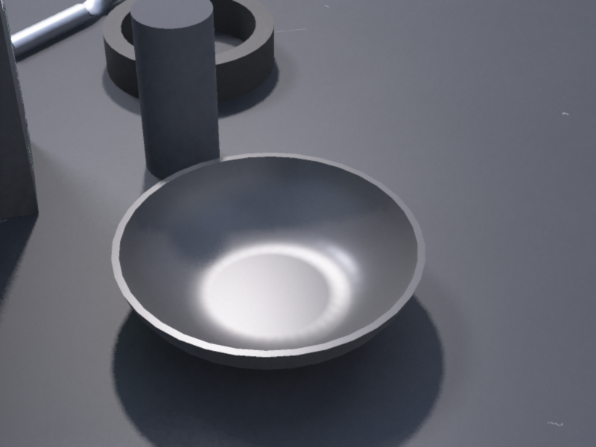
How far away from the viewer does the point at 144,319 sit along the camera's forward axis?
1.247 feet

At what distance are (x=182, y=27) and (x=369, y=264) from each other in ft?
0.43

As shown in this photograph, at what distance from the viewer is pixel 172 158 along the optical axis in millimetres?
486

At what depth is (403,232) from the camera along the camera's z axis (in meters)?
0.43

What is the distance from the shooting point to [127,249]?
41.6 centimetres

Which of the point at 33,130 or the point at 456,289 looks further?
the point at 33,130

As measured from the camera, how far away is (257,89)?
563mm

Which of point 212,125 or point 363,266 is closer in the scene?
point 363,266

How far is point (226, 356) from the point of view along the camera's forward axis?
36.5 centimetres

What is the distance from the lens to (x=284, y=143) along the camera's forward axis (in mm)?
522

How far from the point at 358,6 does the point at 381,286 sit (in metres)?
0.28

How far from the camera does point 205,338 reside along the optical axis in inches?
15.93

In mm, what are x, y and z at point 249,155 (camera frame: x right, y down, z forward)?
(-22, -31, 458)

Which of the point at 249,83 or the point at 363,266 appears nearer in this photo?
the point at 363,266

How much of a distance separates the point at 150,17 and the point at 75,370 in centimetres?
16.0

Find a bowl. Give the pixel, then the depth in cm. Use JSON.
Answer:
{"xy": [268, 259], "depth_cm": 44.5}

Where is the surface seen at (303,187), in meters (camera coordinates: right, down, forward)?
(0.003, -0.016, 0.460)

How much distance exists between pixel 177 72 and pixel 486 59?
8.46 inches
